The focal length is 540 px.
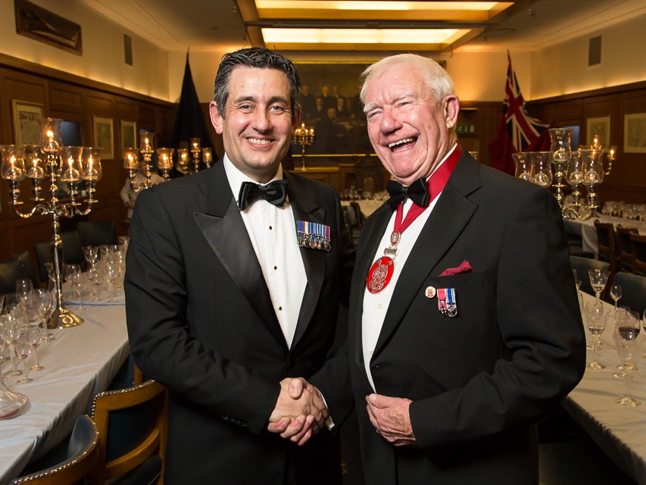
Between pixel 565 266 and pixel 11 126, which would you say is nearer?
pixel 565 266

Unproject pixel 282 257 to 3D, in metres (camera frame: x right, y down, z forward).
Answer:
(-0.14, 0.05, 1.90)

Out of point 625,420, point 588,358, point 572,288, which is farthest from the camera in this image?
point 588,358

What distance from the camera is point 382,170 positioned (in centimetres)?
1447

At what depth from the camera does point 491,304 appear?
1.42 m

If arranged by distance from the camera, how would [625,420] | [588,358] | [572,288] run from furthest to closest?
[588,358] > [625,420] > [572,288]

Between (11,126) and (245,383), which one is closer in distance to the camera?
(245,383)

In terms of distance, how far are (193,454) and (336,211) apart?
1019 millimetres

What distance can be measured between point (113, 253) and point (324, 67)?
11.0 m

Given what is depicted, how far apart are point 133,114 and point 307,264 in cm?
1094

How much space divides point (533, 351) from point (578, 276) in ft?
10.2

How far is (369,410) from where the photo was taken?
162cm

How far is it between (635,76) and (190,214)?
37.9 ft

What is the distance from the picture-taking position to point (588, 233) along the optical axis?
766 centimetres

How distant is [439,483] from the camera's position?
154 centimetres

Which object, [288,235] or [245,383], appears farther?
[288,235]

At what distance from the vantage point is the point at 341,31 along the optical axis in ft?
42.1

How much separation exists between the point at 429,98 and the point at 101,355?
2258 millimetres

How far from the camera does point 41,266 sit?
547cm

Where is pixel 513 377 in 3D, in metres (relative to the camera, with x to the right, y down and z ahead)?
(0.47, 0.33, 1.33)

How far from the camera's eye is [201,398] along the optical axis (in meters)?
1.63

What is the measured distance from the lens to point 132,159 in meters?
5.72

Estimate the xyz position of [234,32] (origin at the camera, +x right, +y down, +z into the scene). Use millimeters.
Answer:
(-1916, -4550, 11795)
